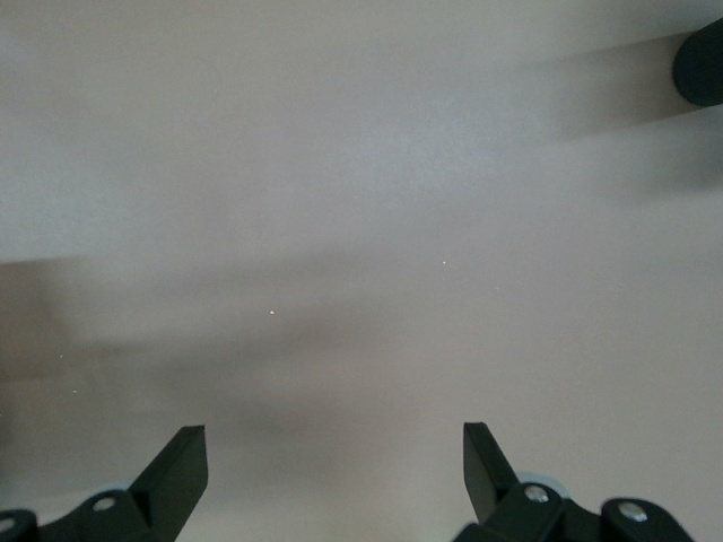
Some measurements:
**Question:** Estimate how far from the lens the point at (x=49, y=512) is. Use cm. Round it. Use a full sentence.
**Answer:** From where the picture was taken, the point at (x=49, y=512) is about 66 cm away.

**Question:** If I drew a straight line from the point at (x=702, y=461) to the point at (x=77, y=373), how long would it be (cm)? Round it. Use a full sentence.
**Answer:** The Euclidean distance from the point at (x=702, y=461) to the point at (x=77, y=373) measures 92 cm.

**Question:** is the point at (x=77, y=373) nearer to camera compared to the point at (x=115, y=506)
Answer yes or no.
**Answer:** no

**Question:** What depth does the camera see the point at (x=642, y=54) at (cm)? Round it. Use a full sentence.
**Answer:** The image puts the point at (x=642, y=54) at a depth of 54 cm.

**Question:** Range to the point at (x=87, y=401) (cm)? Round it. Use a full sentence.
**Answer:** The estimated depth of the point at (x=87, y=401) from the camera is 63 cm.

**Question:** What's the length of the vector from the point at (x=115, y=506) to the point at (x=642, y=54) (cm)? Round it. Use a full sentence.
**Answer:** A string stretched from the point at (x=115, y=506) to the point at (x=642, y=54) would measure 69 cm.

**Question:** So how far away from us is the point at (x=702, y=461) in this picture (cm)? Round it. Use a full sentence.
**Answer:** The z-distance from the camera to the point at (x=702, y=461) is 64 cm.

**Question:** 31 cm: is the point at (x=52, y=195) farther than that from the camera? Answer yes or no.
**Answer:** yes

